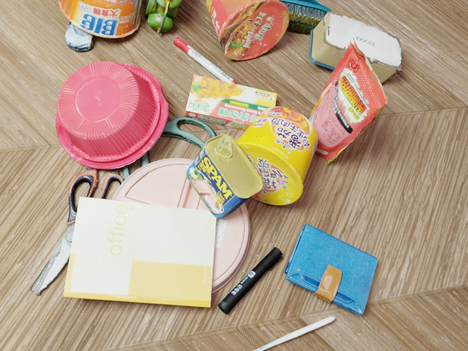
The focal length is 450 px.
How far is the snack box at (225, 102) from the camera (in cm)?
80.3
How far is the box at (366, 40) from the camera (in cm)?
85.4
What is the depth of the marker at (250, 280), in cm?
69.3
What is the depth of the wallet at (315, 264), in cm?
71.1
